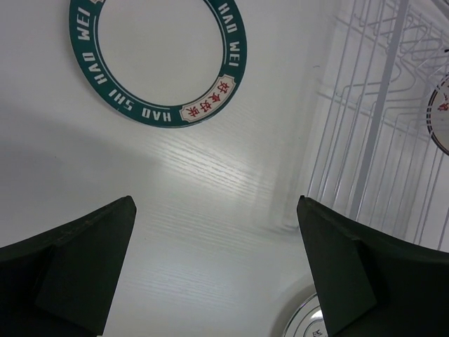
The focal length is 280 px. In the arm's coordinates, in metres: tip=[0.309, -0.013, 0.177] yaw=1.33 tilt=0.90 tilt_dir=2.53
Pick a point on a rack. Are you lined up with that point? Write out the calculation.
Rack: at (379, 172)
Where the gripper would land, going straight down: (156, 178)
Offset right in the picture ≈ 0.364 m
Offset up in the picture ≈ -0.005 m, ignoring height (the point only appears above the landing spot because of the viewpoint)
Picture right, in the arm's axes = (cos(yaw), sin(yaw)) = (cos(1.33), sin(1.33)) = (0.238, 0.971)
Picture up, in the arm's axes = (-sin(yaw), cos(yaw)) = (-0.971, 0.238)
Move = offset right × picture right + offset up × picture up = 0.364 × (0.238, 0.971) + (-0.005) × (-0.971, 0.238) = (0.091, 0.352) m
Target = tip + move = (0.309, -0.013) + (0.091, 0.352) = (0.400, 0.339) m
Distance to move = √(0.091² + 0.352²) = 0.364 m
Lined up (within 0.02 m)? 0.364 ≥ 0.02, so no
